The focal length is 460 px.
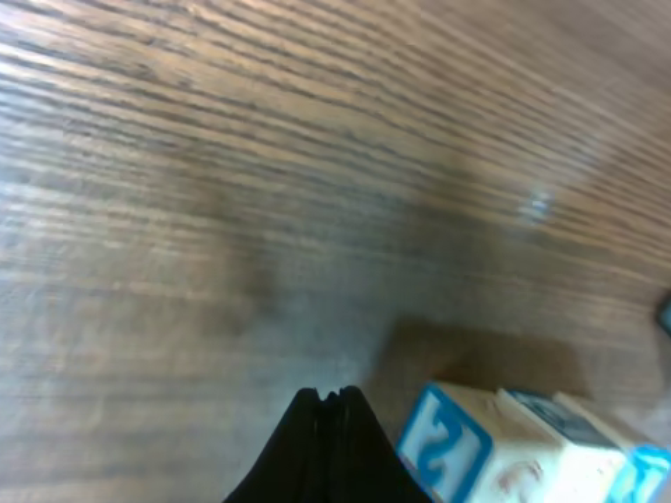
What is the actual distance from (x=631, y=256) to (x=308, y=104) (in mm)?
132

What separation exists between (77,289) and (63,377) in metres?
0.02

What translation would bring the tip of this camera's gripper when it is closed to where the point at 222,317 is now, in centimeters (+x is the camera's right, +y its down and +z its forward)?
(-2.4, -1.9, 0.9)

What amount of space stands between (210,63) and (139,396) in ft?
0.24

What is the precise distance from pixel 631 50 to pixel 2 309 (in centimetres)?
17.2

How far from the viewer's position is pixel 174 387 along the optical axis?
0.10 metres

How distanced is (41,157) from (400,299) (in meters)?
0.09

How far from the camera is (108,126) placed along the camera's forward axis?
0.08 meters

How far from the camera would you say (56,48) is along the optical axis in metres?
0.08

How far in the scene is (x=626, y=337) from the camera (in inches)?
6.90

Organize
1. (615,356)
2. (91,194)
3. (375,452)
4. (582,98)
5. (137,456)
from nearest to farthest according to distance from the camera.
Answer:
(375,452), (91,194), (137,456), (582,98), (615,356)

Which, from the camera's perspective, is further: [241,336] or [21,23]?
[241,336]

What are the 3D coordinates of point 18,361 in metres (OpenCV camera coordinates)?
(-0.063, 0.022, 0.089)

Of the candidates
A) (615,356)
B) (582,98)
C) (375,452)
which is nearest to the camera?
(375,452)

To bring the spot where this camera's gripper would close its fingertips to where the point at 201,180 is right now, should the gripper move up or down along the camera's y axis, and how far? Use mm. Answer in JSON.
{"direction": "up", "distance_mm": 49}

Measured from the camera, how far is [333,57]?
3.82 inches

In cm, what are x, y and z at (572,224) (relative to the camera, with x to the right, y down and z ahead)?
(7.5, -0.9, 14.3)

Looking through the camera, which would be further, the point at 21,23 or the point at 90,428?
the point at 90,428

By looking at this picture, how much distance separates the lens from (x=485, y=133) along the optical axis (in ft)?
0.39

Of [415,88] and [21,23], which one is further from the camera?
[415,88]

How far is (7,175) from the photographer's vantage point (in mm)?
80

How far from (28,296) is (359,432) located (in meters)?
0.07

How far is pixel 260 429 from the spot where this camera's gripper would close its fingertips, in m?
0.03

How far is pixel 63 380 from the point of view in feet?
0.31

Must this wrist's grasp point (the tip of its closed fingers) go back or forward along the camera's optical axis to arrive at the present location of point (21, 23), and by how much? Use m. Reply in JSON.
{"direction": "back", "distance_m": 0.021}

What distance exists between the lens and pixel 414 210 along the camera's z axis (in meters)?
0.12

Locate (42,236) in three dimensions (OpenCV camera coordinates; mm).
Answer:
(-55, -3, 85)
